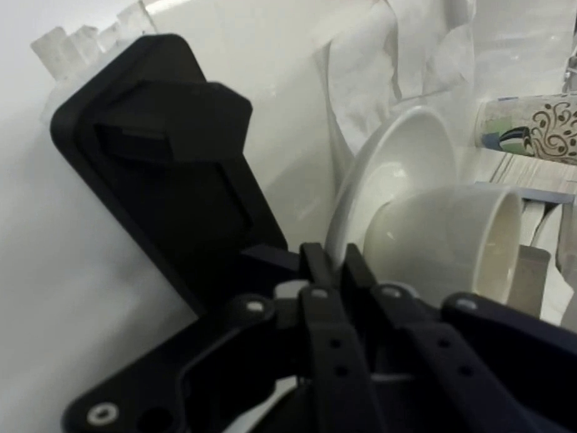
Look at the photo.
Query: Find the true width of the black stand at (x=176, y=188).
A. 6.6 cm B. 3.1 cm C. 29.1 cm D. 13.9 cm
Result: A.
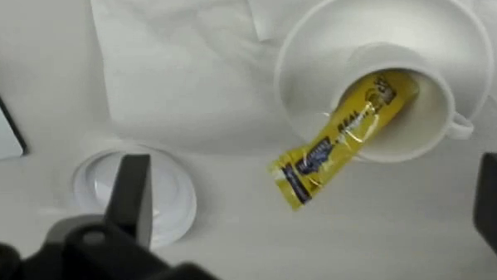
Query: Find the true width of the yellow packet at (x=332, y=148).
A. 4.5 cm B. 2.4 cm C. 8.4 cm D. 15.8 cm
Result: B.
